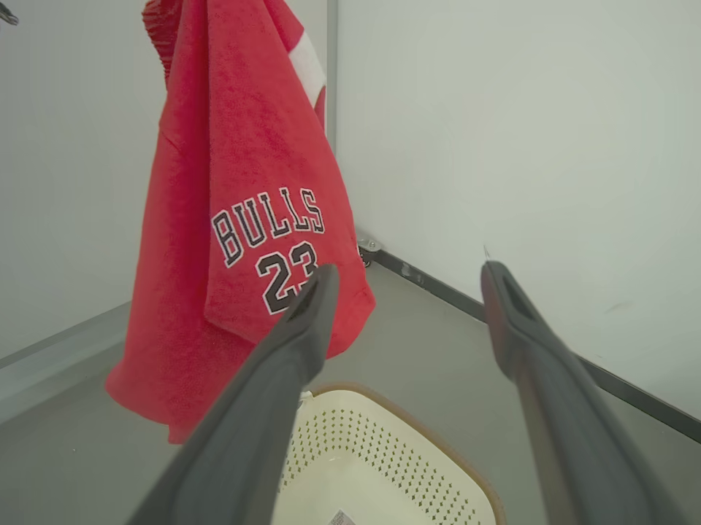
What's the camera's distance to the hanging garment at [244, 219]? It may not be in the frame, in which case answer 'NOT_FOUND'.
19.0 centimeters.
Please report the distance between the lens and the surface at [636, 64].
49.0 centimeters.
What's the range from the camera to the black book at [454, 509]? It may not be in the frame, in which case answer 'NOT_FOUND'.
NOT_FOUND
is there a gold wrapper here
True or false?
False.
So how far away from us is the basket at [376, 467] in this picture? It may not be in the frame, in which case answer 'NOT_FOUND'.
56.0 centimeters.
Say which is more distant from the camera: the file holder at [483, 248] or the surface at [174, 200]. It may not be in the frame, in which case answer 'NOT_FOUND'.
NOT_FOUND
